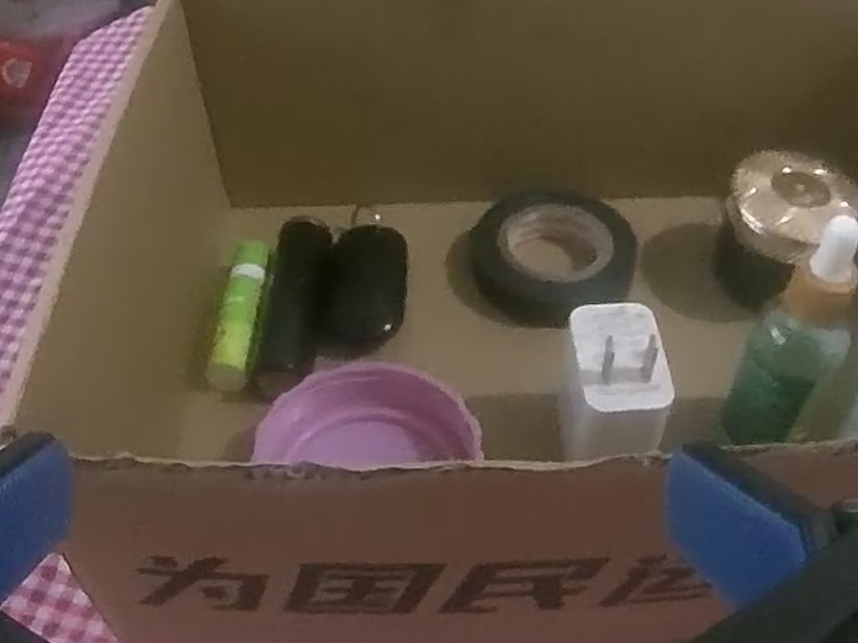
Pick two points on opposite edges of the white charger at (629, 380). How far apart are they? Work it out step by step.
Real span ≈ 3.3 cm
Endpoints: (565, 380), (672, 380)
Span in the image = 672 - 565 = 107 px
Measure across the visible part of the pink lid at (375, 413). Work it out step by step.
Real span ≈ 6.7 cm
Endpoints: (259, 422), (466, 406)
Span in the image = sqrt((466 - 259)^2 + (422 - 406)^2) = 208 px
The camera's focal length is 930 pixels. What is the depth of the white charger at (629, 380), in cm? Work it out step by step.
Depth = focal length * real span / span in the image = 930 * 3.3 / 107 = 28.7 cm
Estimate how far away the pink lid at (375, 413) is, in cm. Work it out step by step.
Depth = focal length * real span / span in the image = 930 * 6.7 / 208 = 30.0 cm
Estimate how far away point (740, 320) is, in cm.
34.4
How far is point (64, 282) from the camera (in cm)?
21.9
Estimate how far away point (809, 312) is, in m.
0.25
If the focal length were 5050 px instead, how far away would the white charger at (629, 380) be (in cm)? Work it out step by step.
Depth = focal length * real span / span in the image = 5050 * 3.3 / 107 = 155.7 cm
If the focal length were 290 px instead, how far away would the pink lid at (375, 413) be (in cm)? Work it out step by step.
Depth = focal length * real span / span in the image = 290 * 6.7 / 208 = 9.3 cm
